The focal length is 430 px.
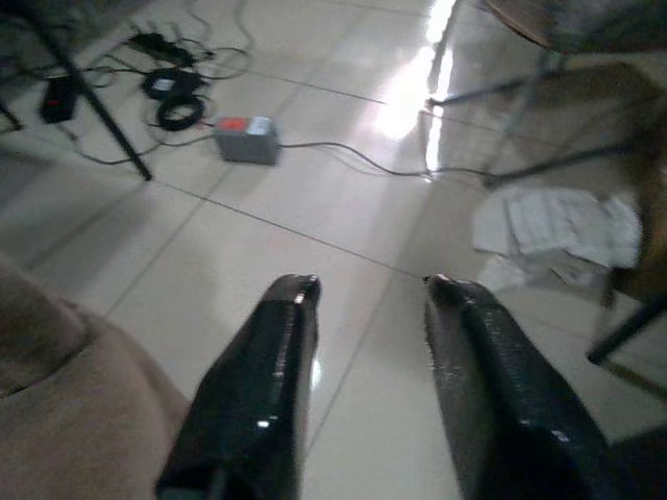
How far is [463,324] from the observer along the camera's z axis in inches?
2.94

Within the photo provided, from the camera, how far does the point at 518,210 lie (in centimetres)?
94.1

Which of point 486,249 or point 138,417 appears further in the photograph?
point 486,249

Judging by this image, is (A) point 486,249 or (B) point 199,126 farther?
(B) point 199,126

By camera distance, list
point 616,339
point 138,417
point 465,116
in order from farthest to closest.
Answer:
point 465,116
point 616,339
point 138,417

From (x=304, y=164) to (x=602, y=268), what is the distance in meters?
0.723

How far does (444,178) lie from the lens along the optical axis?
3.474ft

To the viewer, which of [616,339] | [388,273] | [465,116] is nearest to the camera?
[616,339]

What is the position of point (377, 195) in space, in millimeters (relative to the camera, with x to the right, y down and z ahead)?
(100, -133, 1048)

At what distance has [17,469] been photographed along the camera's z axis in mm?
446

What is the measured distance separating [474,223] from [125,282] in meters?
0.809

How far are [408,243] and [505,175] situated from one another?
31.7 centimetres

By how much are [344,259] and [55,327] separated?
591 mm

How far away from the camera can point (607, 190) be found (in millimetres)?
1002

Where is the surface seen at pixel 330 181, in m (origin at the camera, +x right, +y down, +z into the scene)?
(-0.016, -0.172, 1.081)

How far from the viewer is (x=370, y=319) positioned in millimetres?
886

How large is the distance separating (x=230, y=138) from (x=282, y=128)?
184 mm

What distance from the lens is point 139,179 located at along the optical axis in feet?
3.709

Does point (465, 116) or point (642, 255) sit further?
point (465, 116)

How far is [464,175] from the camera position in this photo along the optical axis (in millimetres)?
1060

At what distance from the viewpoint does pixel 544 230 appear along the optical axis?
906mm

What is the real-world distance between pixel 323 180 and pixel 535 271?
0.540 metres

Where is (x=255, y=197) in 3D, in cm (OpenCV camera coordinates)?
(-20.5, -13.1, 107.1)
